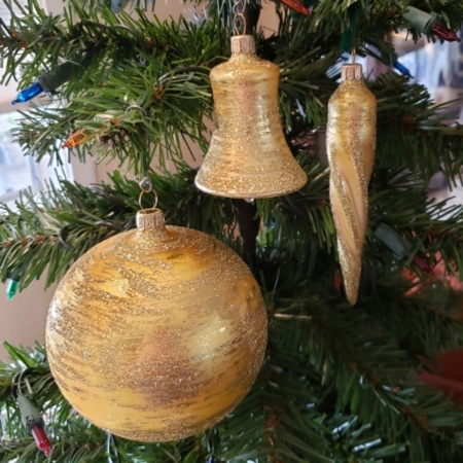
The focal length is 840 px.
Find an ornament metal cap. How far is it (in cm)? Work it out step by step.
Pixel: (150, 219)
Edges: (136, 218), (165, 220)
Apparent size = sqrt((165 - 136)**2 + (220 - 218)**2) = 29 px
Physical size ~ 1.3 cm
Distance from the camera = focal length * physical size / apparent size = 840 * 1.3 / 29 = 37.7 cm
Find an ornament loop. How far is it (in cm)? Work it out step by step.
Pixel: (144, 189)
Edges: (145, 211), (146, 177)
Apparent size = sqrt((146 - 145)**2 + (211 - 177)**2) = 34 px
Physical size ~ 1.6 cm
Distance from the camera = focal length * physical size / apparent size = 840 * 1.6 / 34 = 39.5 cm
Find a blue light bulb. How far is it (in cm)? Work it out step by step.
Pixel: (28, 94)
Edges: (11, 103), (40, 85)
Apparent size = sqrt((40 - 11)**2 + (103 - 85)**2) = 34 px
Physical size ~ 1.6 cm
Distance from the camera = focal length * physical size / apparent size = 840 * 1.6 / 34 = 39.5 cm
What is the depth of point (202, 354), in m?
0.357
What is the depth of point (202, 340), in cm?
35.7
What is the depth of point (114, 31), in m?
0.443
